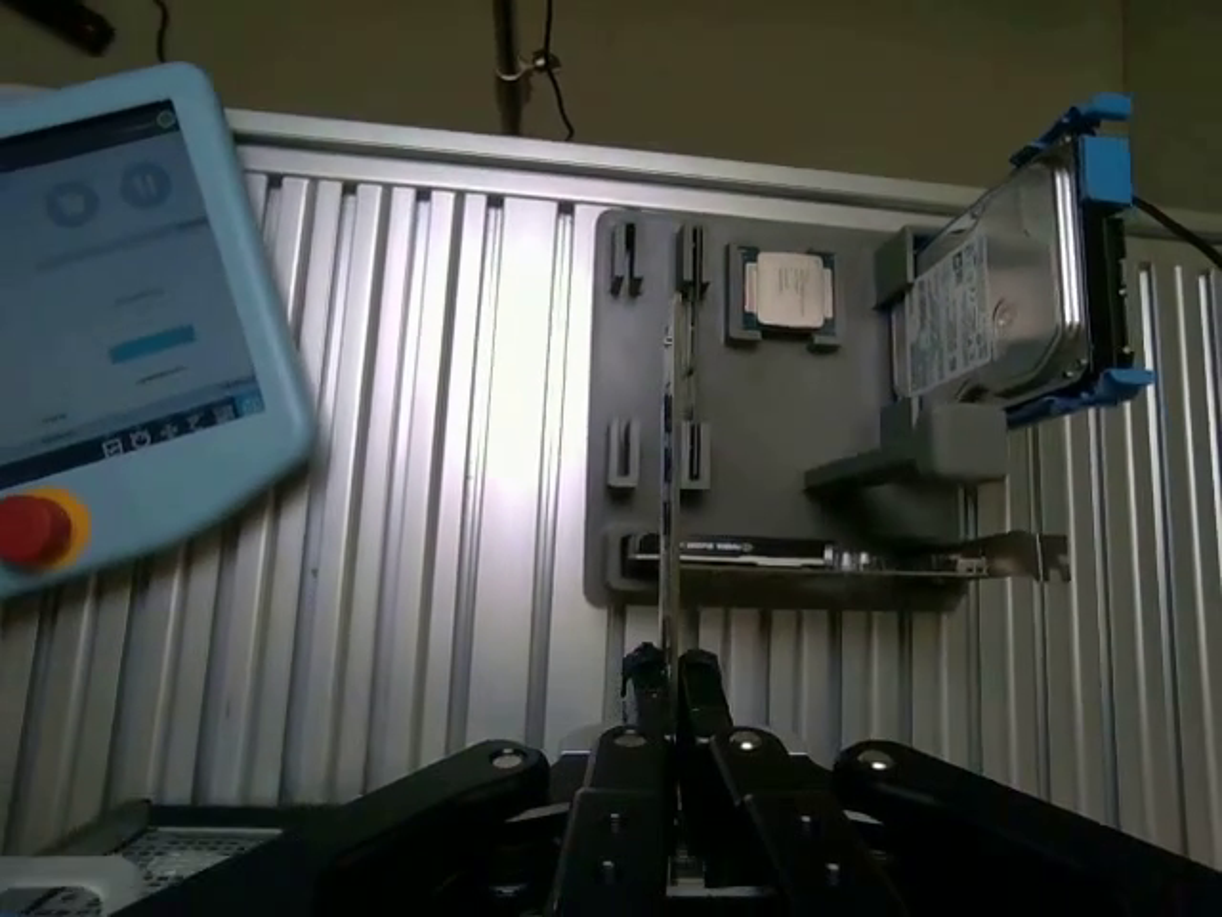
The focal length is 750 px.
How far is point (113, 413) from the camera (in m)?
0.345
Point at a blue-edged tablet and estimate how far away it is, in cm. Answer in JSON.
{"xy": [155, 402], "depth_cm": 34.7}
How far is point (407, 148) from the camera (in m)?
0.413
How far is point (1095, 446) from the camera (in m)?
0.437
